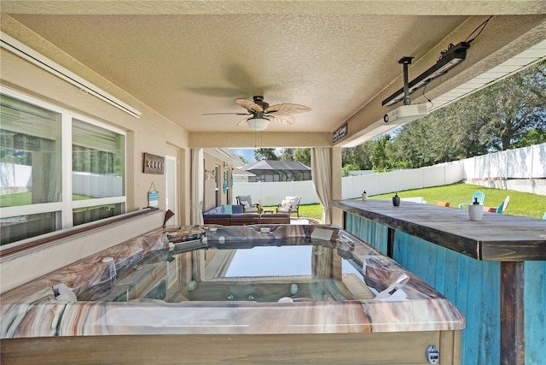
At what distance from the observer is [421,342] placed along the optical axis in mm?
1274

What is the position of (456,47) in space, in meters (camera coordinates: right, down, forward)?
(1.33, -0.97, 2.00)

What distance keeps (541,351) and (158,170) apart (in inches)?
180

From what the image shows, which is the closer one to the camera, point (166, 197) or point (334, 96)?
point (334, 96)

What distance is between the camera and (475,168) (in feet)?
42.5

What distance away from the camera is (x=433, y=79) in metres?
2.47

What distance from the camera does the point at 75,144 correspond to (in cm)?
279

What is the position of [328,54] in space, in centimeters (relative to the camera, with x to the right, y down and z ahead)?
(50, -117, 254)

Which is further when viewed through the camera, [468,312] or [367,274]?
[367,274]

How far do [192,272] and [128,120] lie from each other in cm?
214

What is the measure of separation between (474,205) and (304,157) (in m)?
23.9

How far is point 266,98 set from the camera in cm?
394

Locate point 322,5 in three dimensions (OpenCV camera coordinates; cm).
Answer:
(23, -82, 129)

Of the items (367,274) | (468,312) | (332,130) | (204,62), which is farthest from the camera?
(332,130)

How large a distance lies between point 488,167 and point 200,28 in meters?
13.8

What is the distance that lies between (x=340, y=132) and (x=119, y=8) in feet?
16.0

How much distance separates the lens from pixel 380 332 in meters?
1.25

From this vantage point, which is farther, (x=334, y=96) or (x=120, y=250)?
(x=334, y=96)

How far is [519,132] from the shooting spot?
12.8 meters

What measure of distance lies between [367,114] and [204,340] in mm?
3874

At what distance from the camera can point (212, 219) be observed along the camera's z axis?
632 centimetres

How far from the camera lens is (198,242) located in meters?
3.61

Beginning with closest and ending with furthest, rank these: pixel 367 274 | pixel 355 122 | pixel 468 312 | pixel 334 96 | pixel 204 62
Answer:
pixel 468 312 < pixel 367 274 < pixel 204 62 < pixel 334 96 < pixel 355 122
